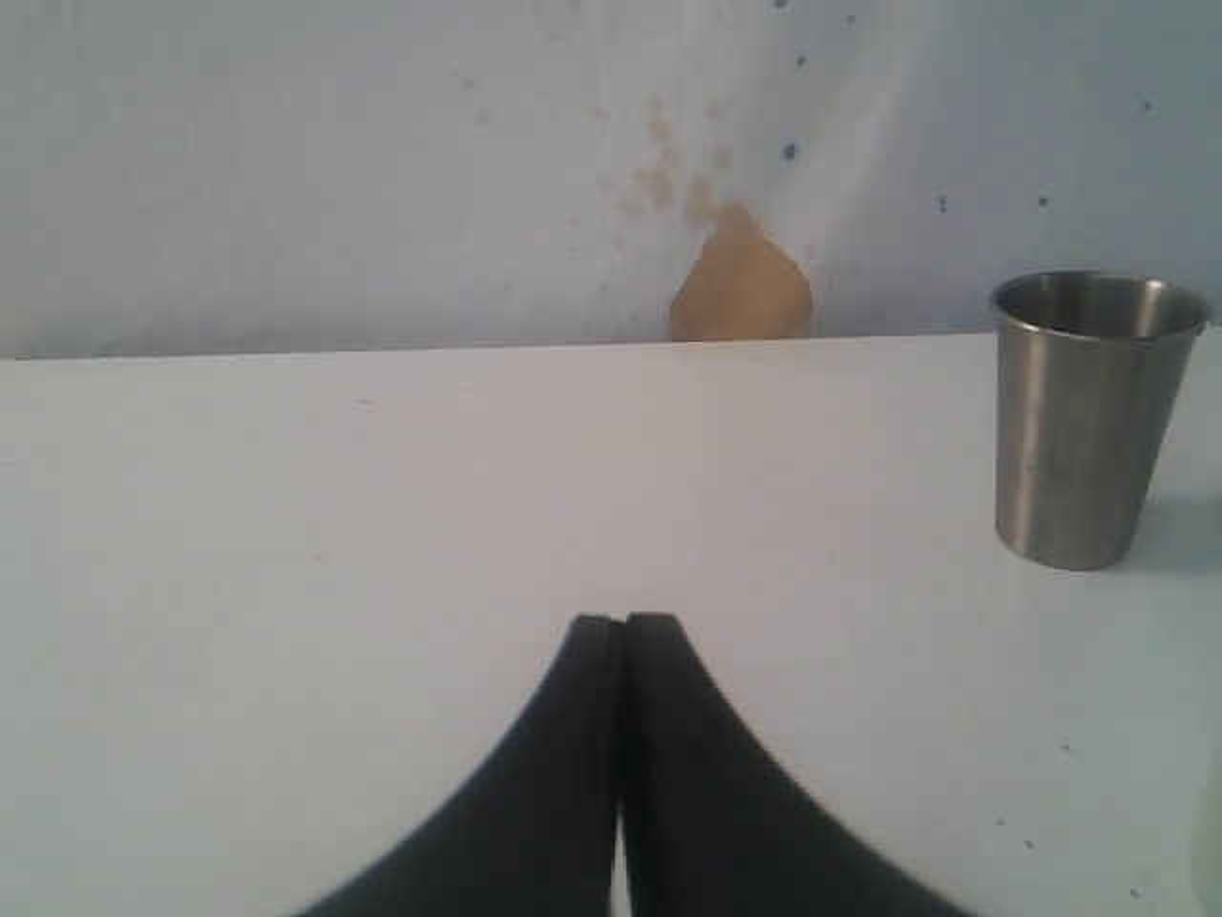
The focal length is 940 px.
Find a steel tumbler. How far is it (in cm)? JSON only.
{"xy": [1093, 419], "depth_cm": 39.7}
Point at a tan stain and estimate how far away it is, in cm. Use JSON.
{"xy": [739, 289], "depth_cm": 78.6}
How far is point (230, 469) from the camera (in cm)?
60.7
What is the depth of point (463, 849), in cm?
6.7
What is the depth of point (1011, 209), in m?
0.721
